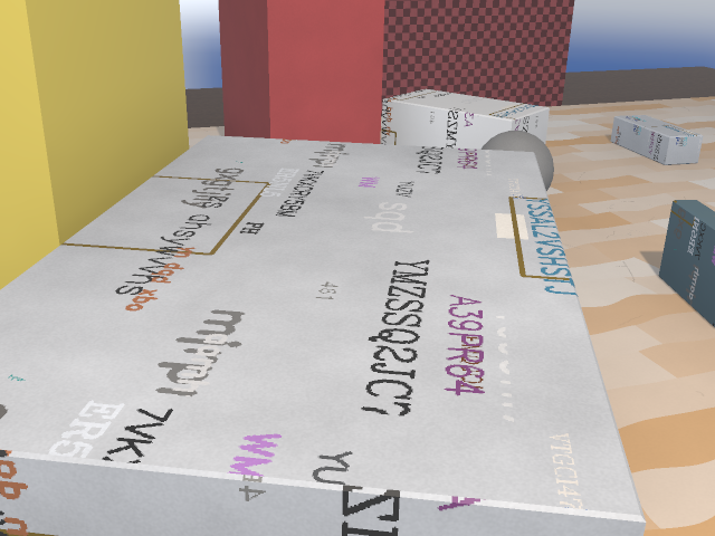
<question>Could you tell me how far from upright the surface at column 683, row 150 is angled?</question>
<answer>Approximately 0°</answer>
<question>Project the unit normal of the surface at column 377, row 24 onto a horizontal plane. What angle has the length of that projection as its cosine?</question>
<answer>Approximately 0°</answer>
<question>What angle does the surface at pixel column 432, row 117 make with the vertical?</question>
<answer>Approximately 0°</answer>
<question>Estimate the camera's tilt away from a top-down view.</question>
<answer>Approximately 67°</answer>
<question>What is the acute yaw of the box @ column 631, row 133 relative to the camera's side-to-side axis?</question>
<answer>Approximately 75°</answer>
